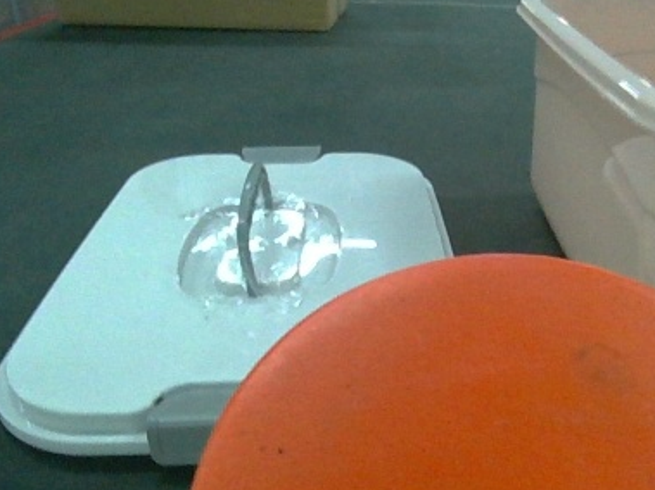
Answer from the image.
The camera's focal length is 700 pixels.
Could you work out the distance between the surface at (344, 131) and the surface at (417, 363) in m?

About 0.654 meters.

Camera-to-surface at (631, 433) range in m?

Depth: 0.066 meters.

Can you see whether the surface at (562, 452) or the surface at (344, 131) is farther from the camera?

The surface at (344, 131) is further.

